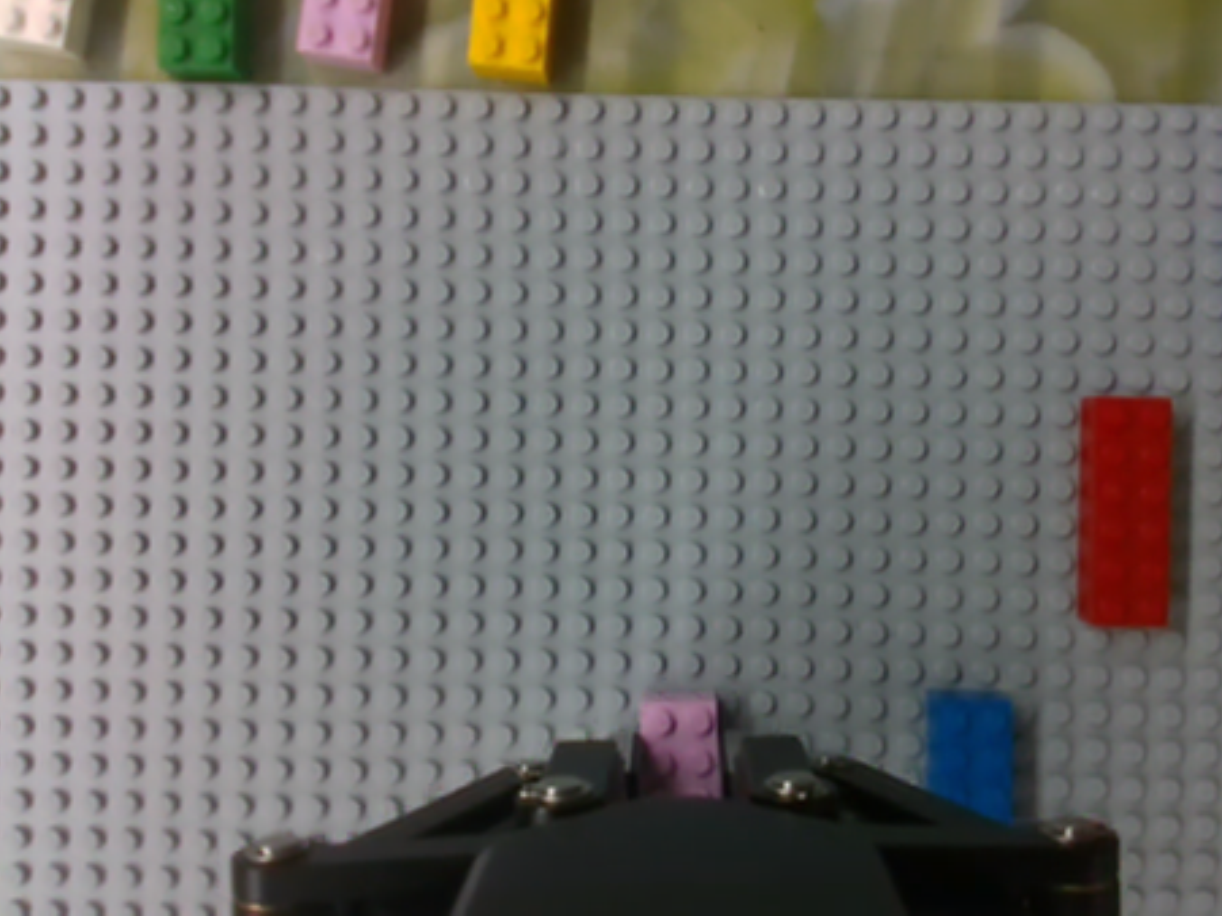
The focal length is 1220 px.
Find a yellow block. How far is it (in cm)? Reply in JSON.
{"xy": [505, 20], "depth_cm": 25.3}
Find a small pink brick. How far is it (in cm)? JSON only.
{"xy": [342, 33], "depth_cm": 25.3}
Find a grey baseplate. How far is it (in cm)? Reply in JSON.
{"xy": [413, 418], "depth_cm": 26.0}
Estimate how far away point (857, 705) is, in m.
0.260
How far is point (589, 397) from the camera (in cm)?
25.9
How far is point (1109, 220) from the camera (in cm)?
26.1
